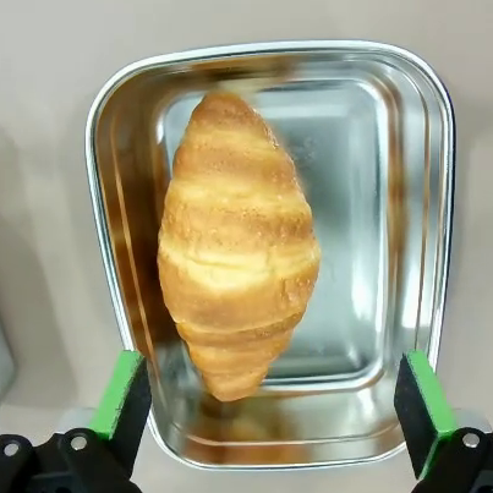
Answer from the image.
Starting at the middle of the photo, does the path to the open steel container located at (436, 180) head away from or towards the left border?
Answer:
away from
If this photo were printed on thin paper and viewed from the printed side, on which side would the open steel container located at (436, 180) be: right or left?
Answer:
right
